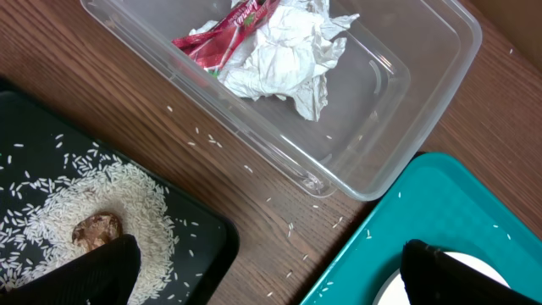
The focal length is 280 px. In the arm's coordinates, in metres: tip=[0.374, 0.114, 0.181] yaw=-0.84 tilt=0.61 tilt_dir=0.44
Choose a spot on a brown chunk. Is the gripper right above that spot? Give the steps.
Brown chunk: at (96, 229)
Spot straight below the gripper: (233, 209)
Gap right in the image ≈ -0.121 m
Gap up in the image ≈ -0.015 m
Image right, in the arm's axes = (cos(yaw), sin(yaw)) = (cos(-0.84), sin(-0.84)) = (0.667, -0.745)
Image up, in the arm's axes = (-sin(yaw), cos(yaw)) = (0.745, 0.667)
Move = gap right × image right + gap up × image up = -0.121 × (0.667, -0.745) + (-0.015) × (0.745, 0.667) = (-0.092, 0.080) m
Goal = tip + move = (0.374, 0.114) + (-0.092, 0.080) = (0.282, 0.194) m
Length of the move = √((-0.092)² + 0.080²) = 0.122 m
Lined up (within 0.02 m)? 0.122 ≥ 0.02, so no
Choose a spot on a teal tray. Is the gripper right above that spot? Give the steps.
Teal tray: at (398, 220)
Spot straight below the gripper: (233, 209)
Gap right in the image ≈ 0.181 m
Gap up in the image ≈ -0.013 m
Image right, in the arm's axes = (cos(yaw), sin(yaw)) = (cos(-0.84), sin(-0.84)) = (0.667, -0.745)
Image up, in the arm's axes = (-sin(yaw), cos(yaw)) = (0.745, 0.667)
Move = gap right × image right + gap up × image up = 0.181 × (0.667, -0.745) + (-0.013) × (0.745, 0.667) = (0.111, -0.144) m
Goal = tip + move = (0.374, 0.114) + (0.111, -0.144) = (0.485, -0.030) m
Length of the move = √(0.111² + (-0.144)²) = 0.182 m
Lined up (within 0.02 m)? 0.182 ≥ 0.02, so no
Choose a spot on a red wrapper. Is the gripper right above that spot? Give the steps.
Red wrapper: at (224, 30)
Spot straight below the gripper: (233, 209)
Gap right in the image ≈ -0.016 m
Gap up in the image ≈ 0.158 m
Image right, in the arm's axes = (cos(yaw), sin(yaw)) = (cos(-0.84), sin(-0.84)) = (0.667, -0.745)
Image up, in the arm's axes = (-sin(yaw), cos(yaw)) = (0.745, 0.667)
Move = gap right × image right + gap up × image up = -0.016 × (0.667, -0.745) + 0.158 × (0.745, 0.667) = (0.107, 0.117) m
Goal = tip + move = (0.374, 0.114) + (0.107, 0.117) = (0.481, 0.231) m
Length of the move = √(0.107² + 0.117²) = 0.159 m
Lined up (within 0.02 m)? 0.159 ≥ 0.02, so no
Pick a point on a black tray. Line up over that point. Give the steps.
Black tray: at (35, 127)
Spot straight below the gripper: (233, 209)
Gap right in the image ≈ -0.184 m
Gap up in the image ≈ 0.075 m
Image right, in the arm's axes = (cos(yaw), sin(yaw)) = (cos(-0.84), sin(-0.84)) = (0.667, -0.745)
Image up, in the arm's axes = (-sin(yaw), cos(yaw)) = (0.745, 0.667)
Move = gap right × image right + gap up × image up = -0.184 × (0.667, -0.745) + 0.075 × (0.745, 0.667) = (-0.067, 0.187) m
Goal = tip + move = (0.374, 0.114) + (-0.067, 0.187) = (0.307, 0.301) m
Length of the move = √((-0.067)² + 0.187²) = 0.199 m
Lined up before moving (within 0.02 m)? 0.199 ≥ 0.02, so no
